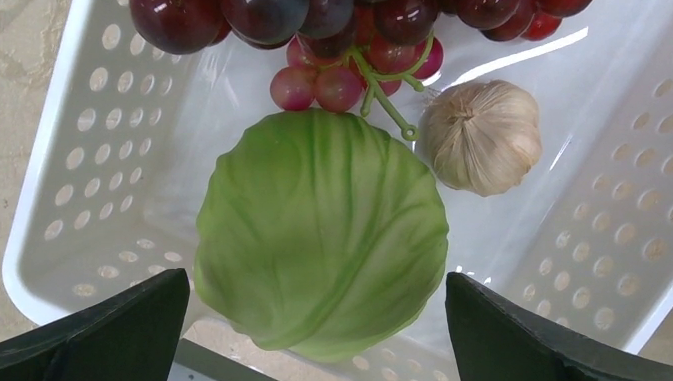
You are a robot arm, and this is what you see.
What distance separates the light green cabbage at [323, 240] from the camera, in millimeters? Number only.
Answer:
137
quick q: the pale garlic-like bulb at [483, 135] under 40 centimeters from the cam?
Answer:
Yep
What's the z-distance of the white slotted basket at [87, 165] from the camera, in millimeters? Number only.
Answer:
162
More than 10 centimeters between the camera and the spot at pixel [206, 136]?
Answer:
Yep
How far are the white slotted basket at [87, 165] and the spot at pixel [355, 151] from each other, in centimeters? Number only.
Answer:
10.2
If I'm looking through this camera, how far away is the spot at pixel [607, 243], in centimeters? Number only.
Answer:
16.9
